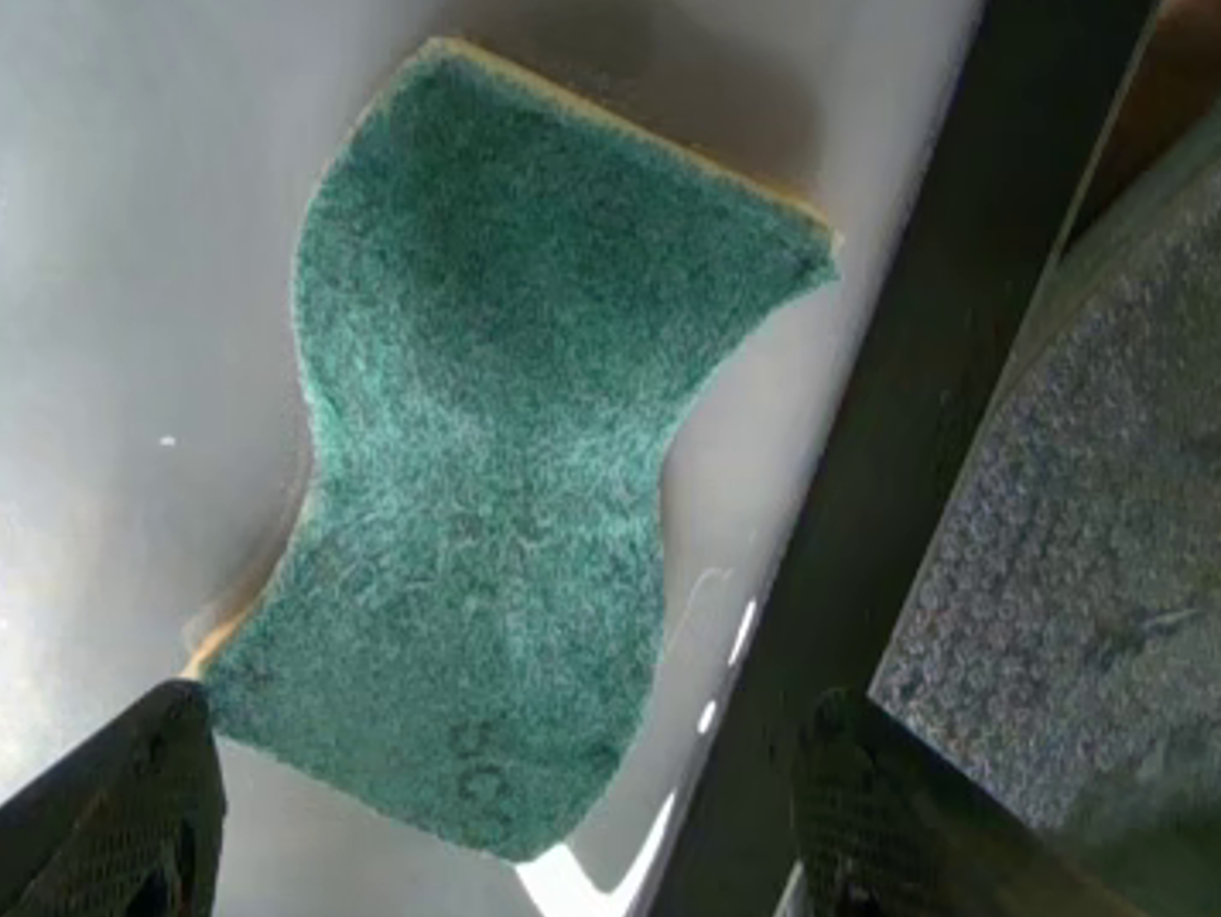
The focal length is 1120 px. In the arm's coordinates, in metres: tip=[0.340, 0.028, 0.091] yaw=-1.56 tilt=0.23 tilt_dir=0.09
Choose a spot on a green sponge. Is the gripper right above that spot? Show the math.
Green sponge: at (542, 265)
Where the gripper would land: (510, 475)
Error right in the picture ≈ 0.004 m
Error up in the picture ≈ 0.031 m
Picture right, in the arm's axes = (cos(yaw), sin(yaw)) = (cos(-1.56), sin(-1.56)) = (0.011, -1.000)
Picture up, in the arm's axes = (-sin(yaw), cos(yaw)) = (1.000, 0.011)
Move = error right × picture right + error up × picture up = 0.004 × (0.011, -1.000) + 0.031 × (1.000, 0.011) = (0.031, -0.004) m
Goal = tip + move = (0.340, 0.028) + (0.031, -0.004) = (0.371, 0.024) m
Distance to move = √(0.031² + (-0.004)²) = 0.031 m
Lined up (within 0.02 m)? 0.031 ≥ 0.02, so no
